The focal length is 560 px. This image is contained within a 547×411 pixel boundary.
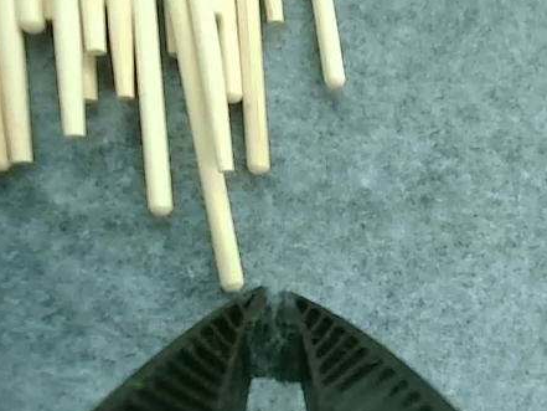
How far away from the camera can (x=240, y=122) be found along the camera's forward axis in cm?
17.6

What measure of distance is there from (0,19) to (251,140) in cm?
7.5

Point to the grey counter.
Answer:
(510,140)

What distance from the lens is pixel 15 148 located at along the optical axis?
15.6 centimetres

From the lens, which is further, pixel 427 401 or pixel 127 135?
pixel 127 135

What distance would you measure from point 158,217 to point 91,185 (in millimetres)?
21

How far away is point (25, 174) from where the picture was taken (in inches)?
6.37

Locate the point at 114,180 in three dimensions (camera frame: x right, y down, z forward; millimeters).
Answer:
(-45, -7, 166)

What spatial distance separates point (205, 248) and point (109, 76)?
0.188ft

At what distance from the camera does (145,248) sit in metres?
0.166

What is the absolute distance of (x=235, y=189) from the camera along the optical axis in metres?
0.173

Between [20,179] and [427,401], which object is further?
[20,179]

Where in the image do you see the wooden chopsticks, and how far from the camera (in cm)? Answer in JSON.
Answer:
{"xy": [114, 29], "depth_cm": 16.2}

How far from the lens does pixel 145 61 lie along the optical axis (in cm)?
16.2

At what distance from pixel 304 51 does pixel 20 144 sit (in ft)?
0.292

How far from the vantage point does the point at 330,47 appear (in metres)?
0.178

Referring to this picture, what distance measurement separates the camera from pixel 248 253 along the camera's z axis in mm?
171

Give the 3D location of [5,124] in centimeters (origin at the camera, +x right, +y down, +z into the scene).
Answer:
(-7.2, -2.2, 15.8)
